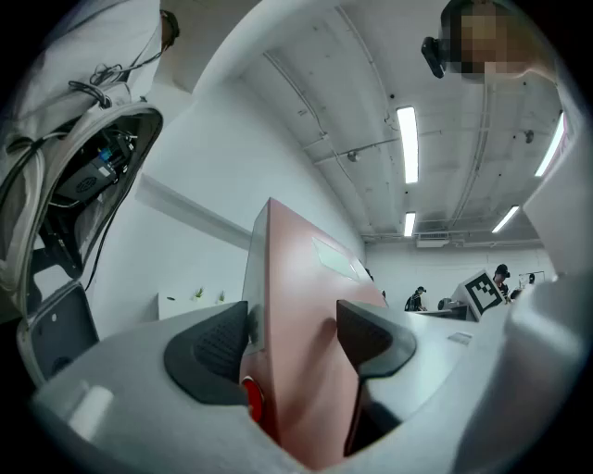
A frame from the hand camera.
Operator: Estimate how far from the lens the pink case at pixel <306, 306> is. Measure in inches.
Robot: 3.7 inches.
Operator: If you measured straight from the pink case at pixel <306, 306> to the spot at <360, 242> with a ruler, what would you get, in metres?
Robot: 5.156 metres.
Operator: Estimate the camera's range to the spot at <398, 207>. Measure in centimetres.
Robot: 326.4 centimetres.
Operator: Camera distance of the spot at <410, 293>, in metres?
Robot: 3.749 metres.
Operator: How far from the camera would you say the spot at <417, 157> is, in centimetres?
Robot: 151.9 centimetres.
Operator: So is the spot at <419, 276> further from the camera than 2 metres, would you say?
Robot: Yes.
